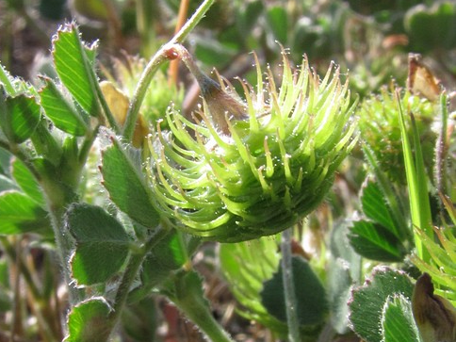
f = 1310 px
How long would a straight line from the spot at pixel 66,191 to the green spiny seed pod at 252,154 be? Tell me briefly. ~15 millimeters
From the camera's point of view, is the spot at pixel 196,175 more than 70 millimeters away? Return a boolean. True
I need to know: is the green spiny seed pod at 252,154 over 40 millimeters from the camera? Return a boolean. True
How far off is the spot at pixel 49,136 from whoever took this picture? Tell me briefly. Depth: 94 millimeters.
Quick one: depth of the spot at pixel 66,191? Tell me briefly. It's roughly 96 millimeters from the lens.
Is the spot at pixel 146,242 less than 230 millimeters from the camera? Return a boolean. True
